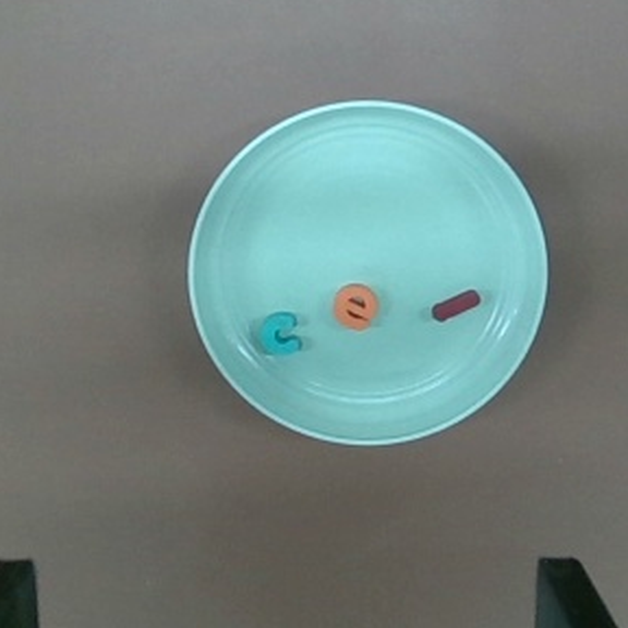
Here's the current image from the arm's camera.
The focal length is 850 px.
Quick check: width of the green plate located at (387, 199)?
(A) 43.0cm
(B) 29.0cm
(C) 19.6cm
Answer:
(C) 19.6cm
